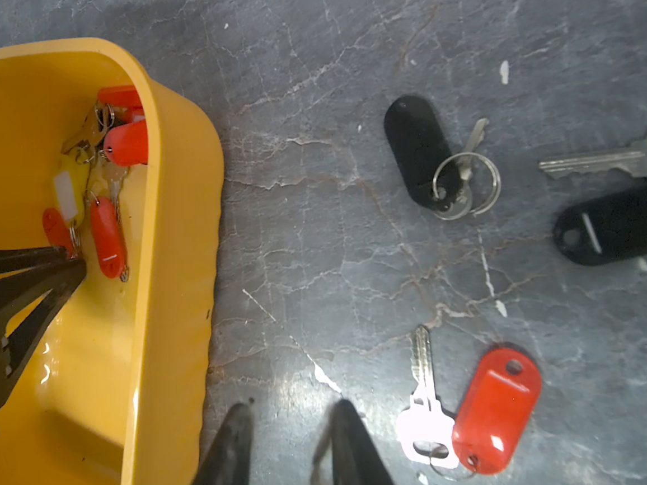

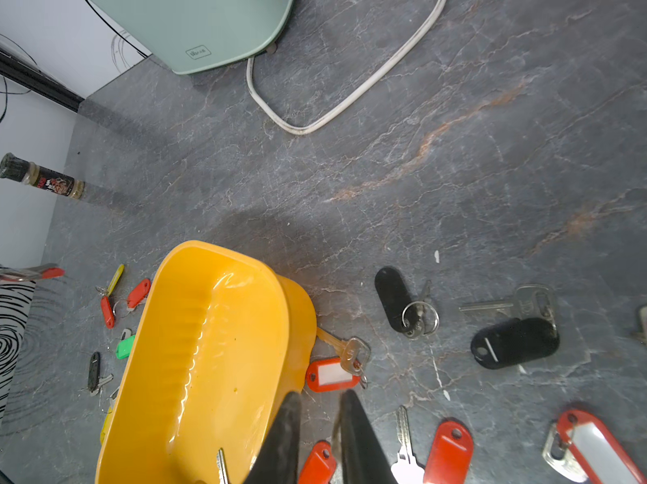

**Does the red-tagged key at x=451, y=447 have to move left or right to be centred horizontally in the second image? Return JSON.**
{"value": "left"}

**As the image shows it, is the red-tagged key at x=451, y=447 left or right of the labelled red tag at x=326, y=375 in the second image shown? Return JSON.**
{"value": "right"}

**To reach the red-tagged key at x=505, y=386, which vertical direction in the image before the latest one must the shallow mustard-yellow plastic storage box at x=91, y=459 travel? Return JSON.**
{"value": "up"}

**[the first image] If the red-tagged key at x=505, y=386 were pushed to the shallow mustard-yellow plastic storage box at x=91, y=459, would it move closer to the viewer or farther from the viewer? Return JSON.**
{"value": "farther"}

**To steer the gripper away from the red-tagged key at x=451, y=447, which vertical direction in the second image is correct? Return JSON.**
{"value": "up"}

